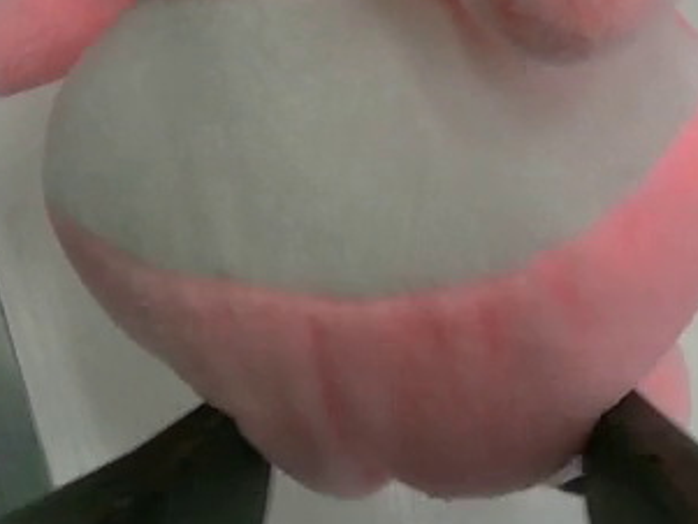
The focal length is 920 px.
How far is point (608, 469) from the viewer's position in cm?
11.3

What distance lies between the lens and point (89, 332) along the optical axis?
0.236 metres

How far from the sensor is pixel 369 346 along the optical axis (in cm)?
10.4

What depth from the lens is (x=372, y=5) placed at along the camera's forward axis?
0.324 ft

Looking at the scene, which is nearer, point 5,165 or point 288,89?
point 288,89

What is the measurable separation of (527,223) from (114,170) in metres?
0.051

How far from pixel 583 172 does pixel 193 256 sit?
4.6 cm

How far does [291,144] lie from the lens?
0.330ft

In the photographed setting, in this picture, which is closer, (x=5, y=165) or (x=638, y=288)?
(x=638, y=288)

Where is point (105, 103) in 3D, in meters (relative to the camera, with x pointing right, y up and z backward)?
(-0.029, 0.019, -0.115)

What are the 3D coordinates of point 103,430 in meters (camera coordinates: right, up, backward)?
(-0.061, -0.042, -0.237)

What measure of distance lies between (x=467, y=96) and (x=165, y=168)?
3.7cm

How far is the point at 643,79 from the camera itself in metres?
0.098

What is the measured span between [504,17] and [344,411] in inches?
2.02

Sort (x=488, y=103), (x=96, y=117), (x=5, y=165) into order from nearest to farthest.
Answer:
(x=488, y=103)
(x=96, y=117)
(x=5, y=165)

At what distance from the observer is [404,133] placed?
0.097 metres

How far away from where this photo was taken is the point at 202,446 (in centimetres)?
11.1

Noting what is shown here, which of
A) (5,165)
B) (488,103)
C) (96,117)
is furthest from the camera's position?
(5,165)

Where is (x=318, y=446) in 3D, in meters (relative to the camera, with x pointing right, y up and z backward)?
(-0.004, -0.023, -0.115)

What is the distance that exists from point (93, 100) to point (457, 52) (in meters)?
0.047

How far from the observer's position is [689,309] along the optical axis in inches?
4.51

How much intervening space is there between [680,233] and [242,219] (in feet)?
0.165
